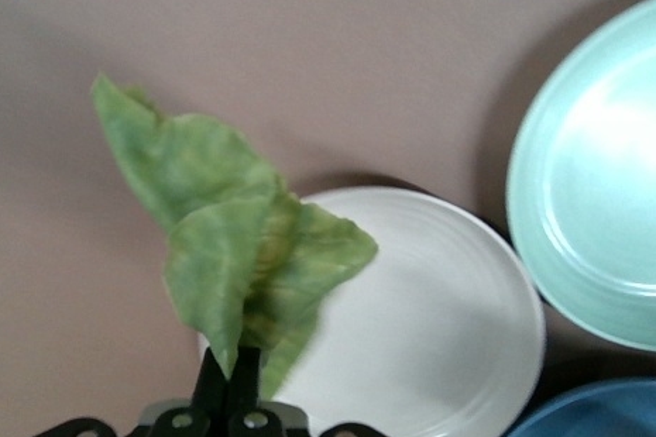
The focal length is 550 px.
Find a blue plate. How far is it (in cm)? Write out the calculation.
Pixel: (611, 161)
Opposite edges: (610, 21), (610, 339)
Apparent size = 339 − 21 = 318 px
Real size ≈ 17.2 cm
Depth = focal length × real size ÷ apparent size = 550 × 17.2 ÷ 318 = 29.7 cm
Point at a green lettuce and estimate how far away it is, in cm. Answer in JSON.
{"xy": [257, 254], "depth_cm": 14.6}
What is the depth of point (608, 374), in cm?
33.6
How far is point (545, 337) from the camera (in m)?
0.307
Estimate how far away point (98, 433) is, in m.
0.115
